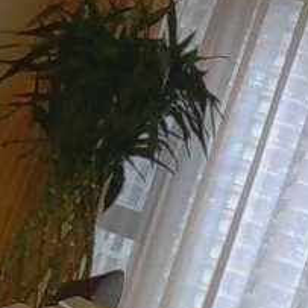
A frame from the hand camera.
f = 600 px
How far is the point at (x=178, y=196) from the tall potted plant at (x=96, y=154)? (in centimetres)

77.5

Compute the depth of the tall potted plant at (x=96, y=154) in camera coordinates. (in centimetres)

195.8

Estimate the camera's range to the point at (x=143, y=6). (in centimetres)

191.4

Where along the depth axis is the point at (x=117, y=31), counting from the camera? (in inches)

78.9

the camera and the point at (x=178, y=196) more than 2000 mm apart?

yes

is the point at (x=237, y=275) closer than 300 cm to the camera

yes

